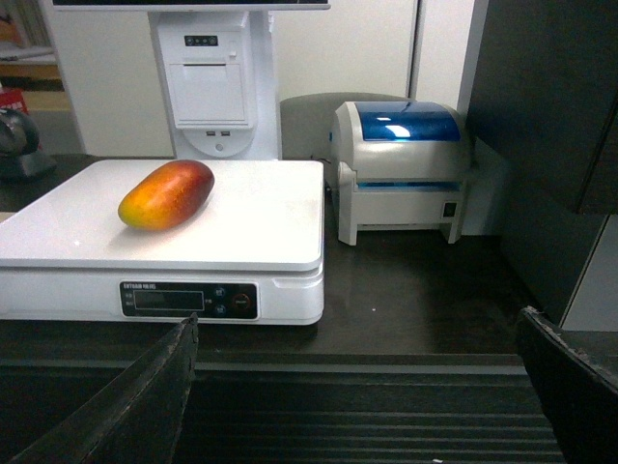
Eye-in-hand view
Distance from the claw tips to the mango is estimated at thirty-three centimetres.
